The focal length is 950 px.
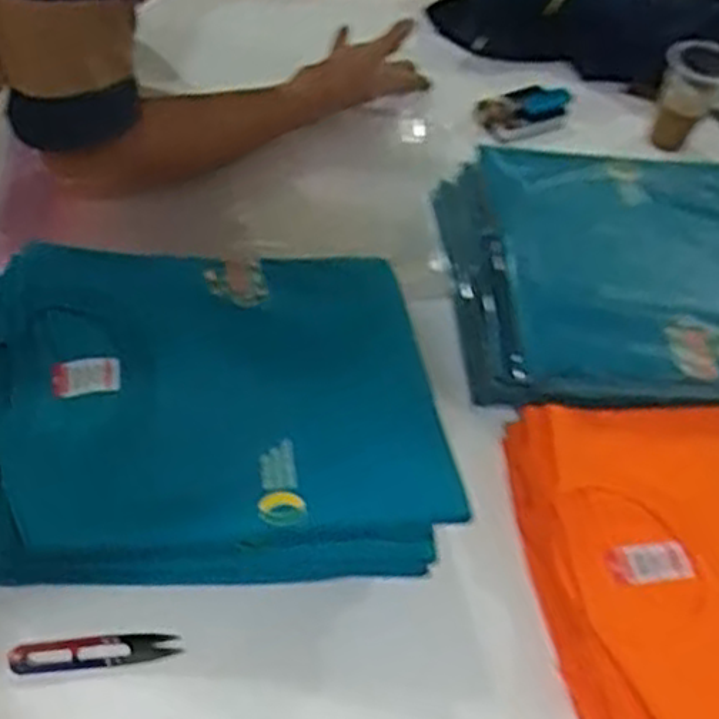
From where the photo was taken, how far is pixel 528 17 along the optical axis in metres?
1.206

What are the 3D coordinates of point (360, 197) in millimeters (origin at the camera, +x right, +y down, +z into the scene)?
(-7, -165, 1071)

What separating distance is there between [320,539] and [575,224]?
1.289ft

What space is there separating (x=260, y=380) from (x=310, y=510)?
127 mm

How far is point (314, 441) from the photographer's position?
2.297 ft

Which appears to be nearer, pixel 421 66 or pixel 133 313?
pixel 133 313

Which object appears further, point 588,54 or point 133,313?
point 588,54

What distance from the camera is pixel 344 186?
3.499 ft

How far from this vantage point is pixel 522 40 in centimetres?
120.8

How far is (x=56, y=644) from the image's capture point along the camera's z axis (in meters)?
0.622

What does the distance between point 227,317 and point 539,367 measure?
0.859 ft

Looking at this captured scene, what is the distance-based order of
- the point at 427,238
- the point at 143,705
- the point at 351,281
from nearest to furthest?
the point at 143,705
the point at 351,281
the point at 427,238

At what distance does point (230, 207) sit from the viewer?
3.406 ft

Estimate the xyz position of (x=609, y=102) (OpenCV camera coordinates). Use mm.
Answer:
(259, -270, 1183)

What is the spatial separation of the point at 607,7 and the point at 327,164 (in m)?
0.385

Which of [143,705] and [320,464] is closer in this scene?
[143,705]

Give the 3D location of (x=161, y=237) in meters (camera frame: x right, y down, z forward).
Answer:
(-0.211, -0.127, 1.019)

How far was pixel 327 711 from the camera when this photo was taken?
64.7 cm

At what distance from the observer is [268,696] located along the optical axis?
644mm

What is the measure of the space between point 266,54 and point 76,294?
0.483 meters

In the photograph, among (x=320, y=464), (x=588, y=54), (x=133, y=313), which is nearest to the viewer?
(x=320, y=464)

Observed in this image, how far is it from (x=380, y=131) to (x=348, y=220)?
95 mm

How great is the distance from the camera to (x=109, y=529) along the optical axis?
0.628 metres
